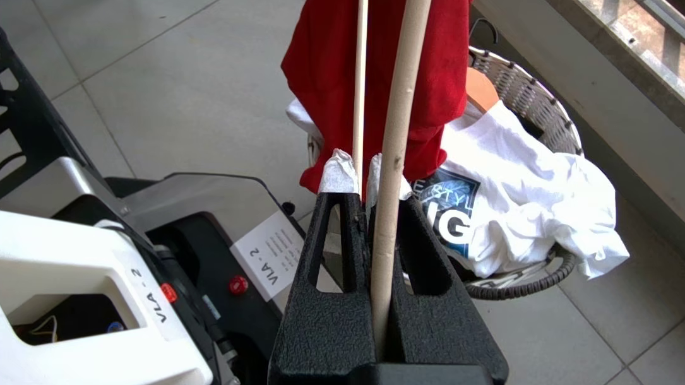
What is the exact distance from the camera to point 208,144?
0.93 meters

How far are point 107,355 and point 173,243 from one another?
0.39 metres

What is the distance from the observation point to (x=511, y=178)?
527 millimetres

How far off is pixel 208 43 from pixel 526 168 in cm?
80.8

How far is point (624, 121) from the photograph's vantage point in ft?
2.48

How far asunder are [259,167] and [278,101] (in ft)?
0.55

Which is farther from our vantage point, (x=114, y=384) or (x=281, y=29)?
(x=281, y=29)

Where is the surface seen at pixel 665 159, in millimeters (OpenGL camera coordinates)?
(565, 58, -732)

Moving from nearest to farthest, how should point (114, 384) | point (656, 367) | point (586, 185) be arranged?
point (114, 384) → point (586, 185) → point (656, 367)

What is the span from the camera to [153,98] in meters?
0.96

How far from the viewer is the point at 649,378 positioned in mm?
790

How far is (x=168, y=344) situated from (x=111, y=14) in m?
1.01

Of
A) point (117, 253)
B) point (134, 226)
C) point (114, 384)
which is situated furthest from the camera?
point (134, 226)

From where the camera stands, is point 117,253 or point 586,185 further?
point 586,185

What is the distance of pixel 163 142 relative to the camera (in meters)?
0.93

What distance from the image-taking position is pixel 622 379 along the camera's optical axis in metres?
0.79

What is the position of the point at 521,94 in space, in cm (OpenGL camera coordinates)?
(26.0, 14.4, -60.3)

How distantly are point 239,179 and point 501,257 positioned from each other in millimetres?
395

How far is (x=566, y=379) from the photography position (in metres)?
0.79

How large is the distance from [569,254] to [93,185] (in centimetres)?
52.6

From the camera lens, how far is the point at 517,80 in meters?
0.60

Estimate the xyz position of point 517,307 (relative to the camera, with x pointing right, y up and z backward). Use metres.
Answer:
(0.348, -0.228, -0.834)
